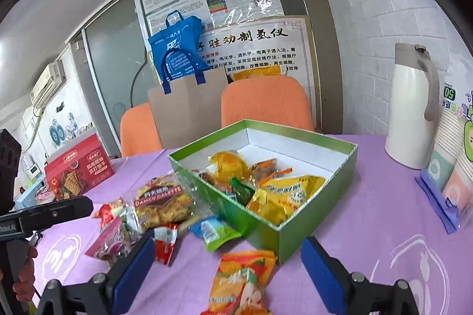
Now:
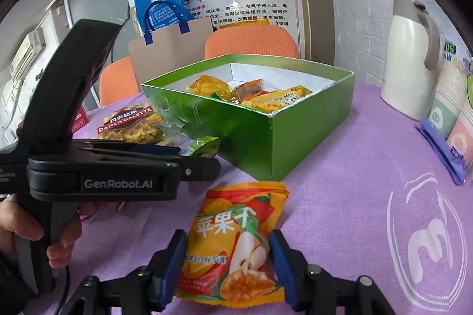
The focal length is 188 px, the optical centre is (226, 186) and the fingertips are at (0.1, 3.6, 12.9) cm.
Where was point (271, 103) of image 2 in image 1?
[282, 198]
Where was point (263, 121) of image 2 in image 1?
[273, 231]
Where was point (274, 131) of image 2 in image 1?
[281, 238]
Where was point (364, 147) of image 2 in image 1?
[360, 222]
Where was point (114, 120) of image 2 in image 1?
[148, 194]
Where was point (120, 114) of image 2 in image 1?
[153, 189]
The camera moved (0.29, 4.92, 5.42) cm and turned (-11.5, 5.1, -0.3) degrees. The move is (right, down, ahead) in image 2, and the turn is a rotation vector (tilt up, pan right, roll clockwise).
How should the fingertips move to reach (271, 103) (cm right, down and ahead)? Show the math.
Same point in image 1: (282, 198)
Lens distortion: too large to triangulate
Depth ≈ 15.8 cm
Right of the camera ≈ 4.1 cm
Down from the camera ≈ -7.7 cm
From the fingertips = (right, down, depth) - fingertips = (4.1, -7.7, 15.8) - (0.1, 3.6, 12.9) = (4.0, -11.3, 2.9) cm
Would the fingertips close on that exact spot? no
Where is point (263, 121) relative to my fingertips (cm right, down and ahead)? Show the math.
Same point in image 1: (273, 231)
Lens distortion: too large to triangulate
Depth ≈ 11.5 cm
Right of the camera ≈ 2.3 cm
Down from the camera ≈ -4.3 cm
From the fingertips = (right, down, depth) - fingertips = (2.3, -4.3, 11.5) - (0.1, 3.6, 12.9) = (2.2, -7.9, -1.4) cm
Would the fingertips close on that exact spot? no
